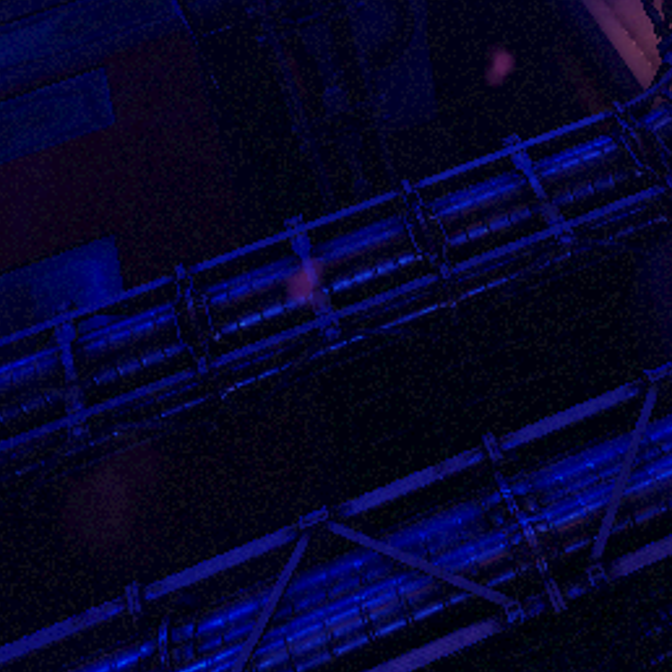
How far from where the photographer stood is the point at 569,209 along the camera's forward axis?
1748cm

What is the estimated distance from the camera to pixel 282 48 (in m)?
22.7

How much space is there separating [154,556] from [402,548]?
1514 centimetres

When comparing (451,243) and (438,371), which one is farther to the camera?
(438,371)

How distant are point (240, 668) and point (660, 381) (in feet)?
21.0

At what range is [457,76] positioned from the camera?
54107 millimetres

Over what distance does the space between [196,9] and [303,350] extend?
150 ft

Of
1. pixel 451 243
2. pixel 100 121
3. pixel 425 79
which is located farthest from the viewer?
pixel 425 79

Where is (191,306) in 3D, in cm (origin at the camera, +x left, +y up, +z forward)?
(284, 74, 1745)

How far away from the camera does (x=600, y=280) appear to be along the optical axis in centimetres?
3794

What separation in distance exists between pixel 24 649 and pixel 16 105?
91.6ft

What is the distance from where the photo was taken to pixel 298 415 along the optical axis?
26.8 metres

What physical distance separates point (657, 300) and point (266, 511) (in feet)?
41.4

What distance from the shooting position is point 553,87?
32664 millimetres

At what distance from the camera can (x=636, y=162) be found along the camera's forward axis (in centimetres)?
1662

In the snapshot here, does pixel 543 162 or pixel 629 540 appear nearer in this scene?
pixel 629 540

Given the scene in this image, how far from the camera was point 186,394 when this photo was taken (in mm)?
17797

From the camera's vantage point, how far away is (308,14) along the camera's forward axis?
70.9 feet

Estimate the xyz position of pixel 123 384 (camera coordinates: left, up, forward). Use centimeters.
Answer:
(422, -79, 1806)

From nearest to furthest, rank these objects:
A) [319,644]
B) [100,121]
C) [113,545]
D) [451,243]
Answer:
[319,644] < [451,243] < [113,545] < [100,121]

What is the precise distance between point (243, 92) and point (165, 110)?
84.2 ft

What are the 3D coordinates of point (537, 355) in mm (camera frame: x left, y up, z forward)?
(-8879, -661, 36480)
